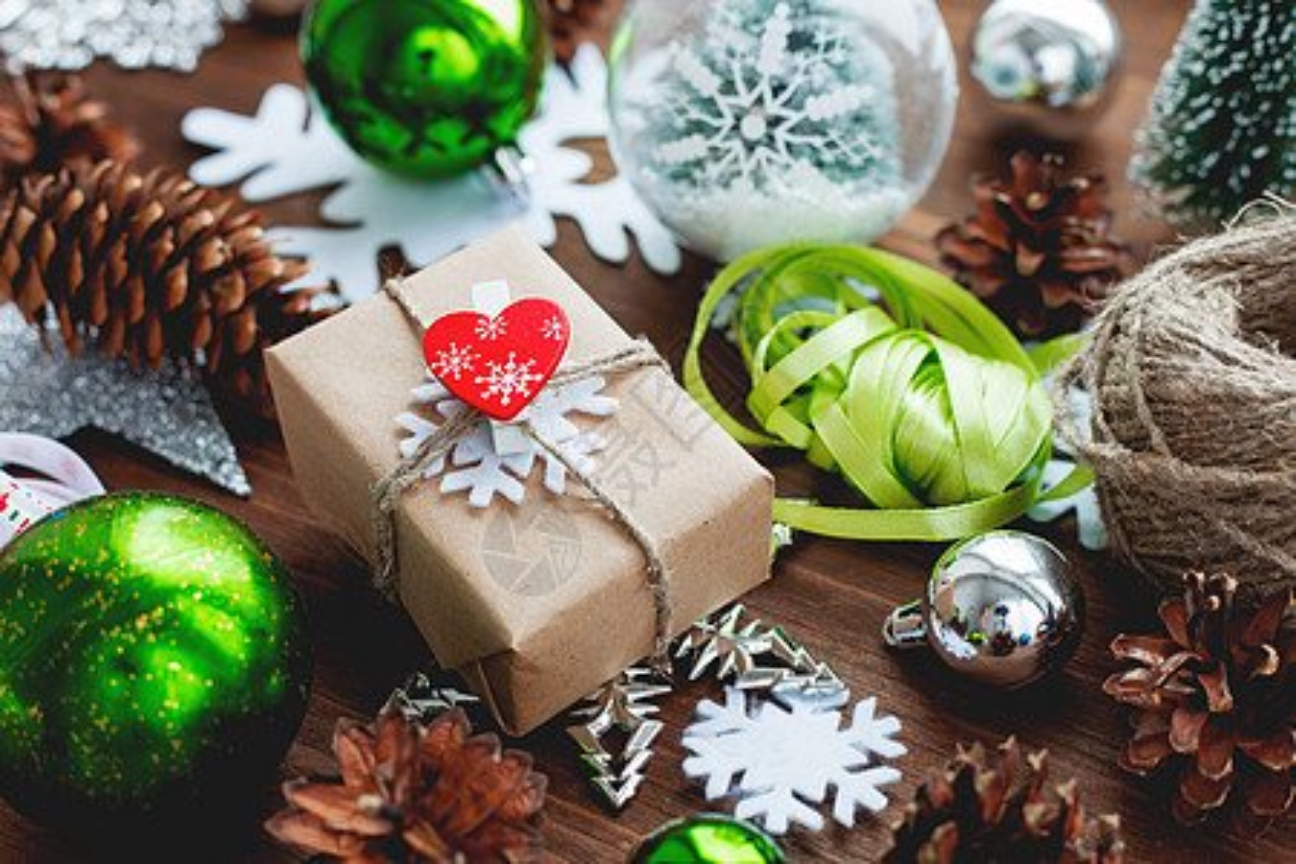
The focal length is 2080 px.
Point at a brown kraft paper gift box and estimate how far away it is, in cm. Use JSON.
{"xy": [545, 545], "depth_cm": 45.1}
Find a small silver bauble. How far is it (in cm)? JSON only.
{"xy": [997, 609], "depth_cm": 46.6}
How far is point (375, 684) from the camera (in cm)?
48.6
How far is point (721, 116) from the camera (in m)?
0.528
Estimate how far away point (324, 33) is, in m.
0.555
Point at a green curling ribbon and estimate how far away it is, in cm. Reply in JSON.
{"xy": [885, 390], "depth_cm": 50.7}
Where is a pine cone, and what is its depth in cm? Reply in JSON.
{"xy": [1038, 246], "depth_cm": 54.8}
